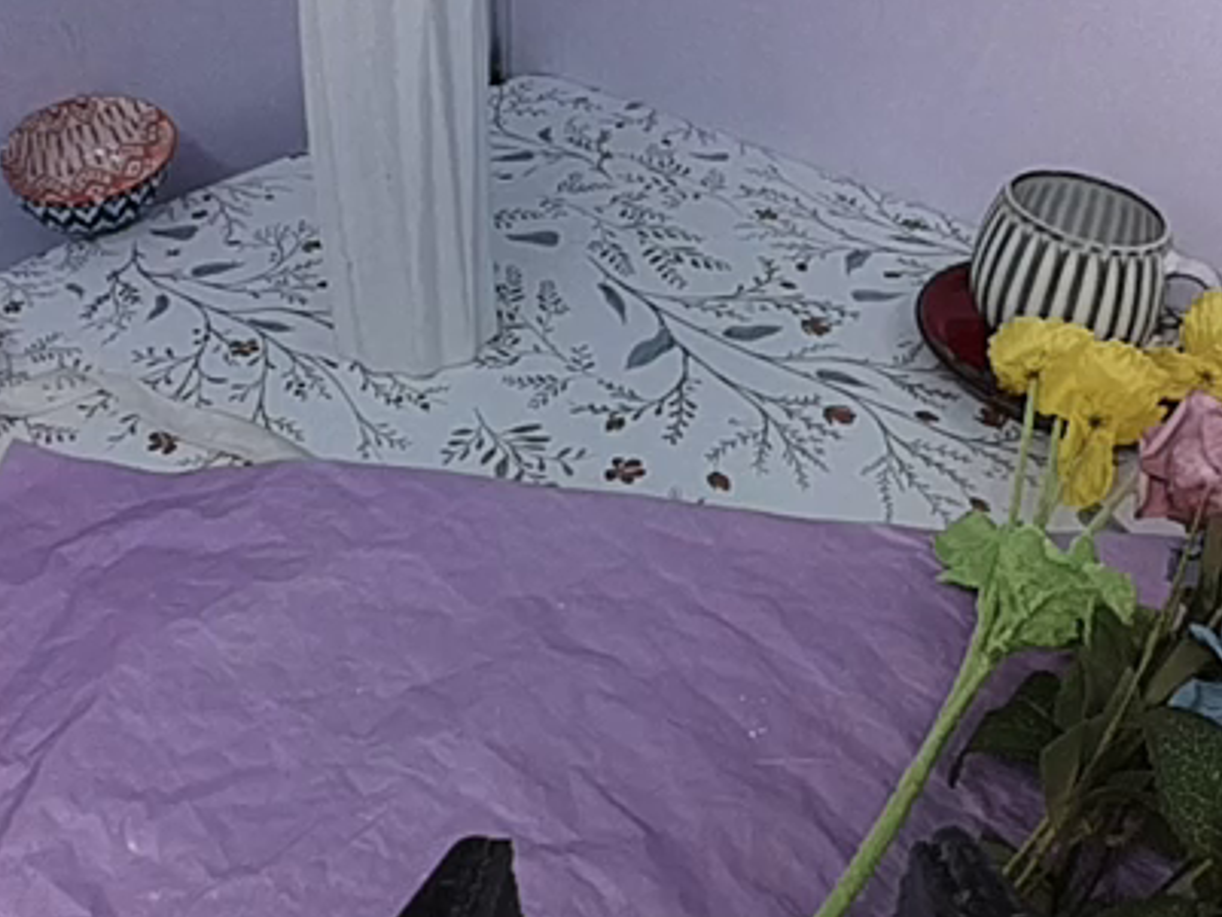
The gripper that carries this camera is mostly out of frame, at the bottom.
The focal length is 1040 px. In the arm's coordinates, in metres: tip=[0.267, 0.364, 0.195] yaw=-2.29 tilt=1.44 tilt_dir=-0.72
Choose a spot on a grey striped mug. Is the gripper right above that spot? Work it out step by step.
Grey striped mug: pixel (1074, 248)
Spot straight below the gripper: below the picture
Error right in the picture ≈ 0.178 m
Error up in the picture ≈ 0.355 m
Picture right, in the arm's axes = (cos(yaw), sin(yaw)) = (cos(-2.29), sin(-2.29)) = (-0.659, -0.752)
Picture up, in the arm's axes = (-sin(yaw), cos(yaw)) = (0.752, -0.659)
Move = error right × picture right + error up × picture up = 0.178 × (-0.659, -0.752) + 0.355 × (0.752, -0.659) = (0.150, -0.368) m
Target = tip + move = (0.267, 0.364) + (0.150, -0.368) = (0.417, -0.004) m
Length of the move = √(0.150² + (-0.368)²) = 0.397 m
Lined up (within 0.02 m)? 0.397 ≥ 0.02, so no
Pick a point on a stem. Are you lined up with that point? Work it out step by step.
Stem: pixel (979, 665)
Spot straight below the gripper: below the picture
Error right in the picture ≈ 0.096 m
Error up in the picture ≈ 0.159 m
Picture right, in the arm's axes = (cos(yaw), sin(yaw)) = (cos(-2.29), sin(-2.29)) = (-0.659, -0.752)
Picture up, in the arm's axes = (-sin(yaw), cos(yaw)) = (0.752, -0.659)
Move = error right × picture right + error up × picture up = 0.096 × (-0.659, -0.752) + 0.159 × (0.752, -0.659) = (0.056, -0.177) m
Target = tip + move = (0.267, 0.364) + (0.056, -0.177) = (0.323, 0.187) m
Length of the move = √(0.056² + (-0.177)²) = 0.186 m
Lined up (within 0.02 m)? 0.186 ≥ 0.02, so no
